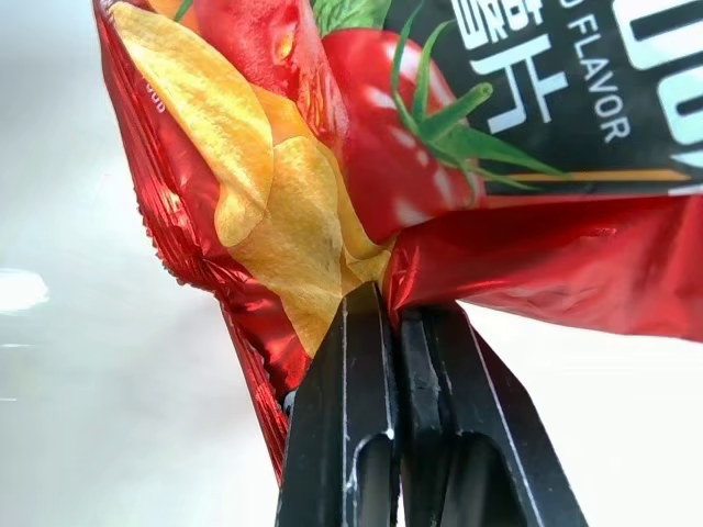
camera depth of the spot at (151, 174): 109 mm.
camera depth of the spot at (603, 259): 63 mm.
camera depth of the spot at (285, 245): 102 mm.
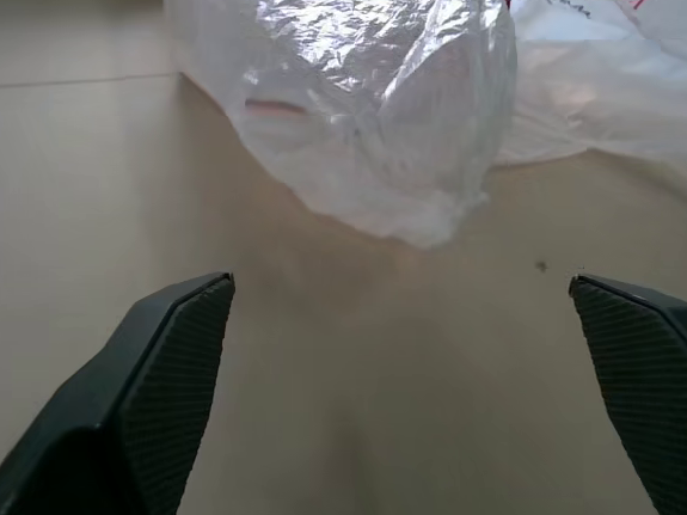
camera depth of the spot at (399, 18): 156 mm.
camera depth of the spot at (226, 311): 96 mm.
camera depth of the spot at (651, 336): 74 mm.
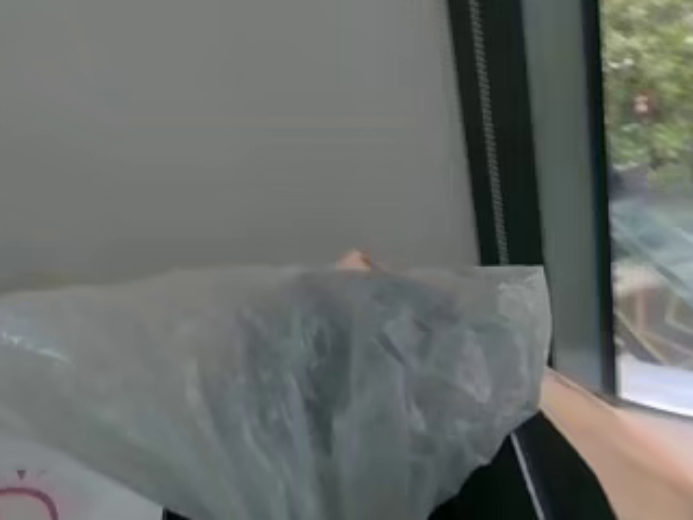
camera depth of the spot at (488, 85): 672 mm.
camera depth of the spot at (144, 456): 70 mm.
camera depth of the spot at (226, 464): 65 mm.
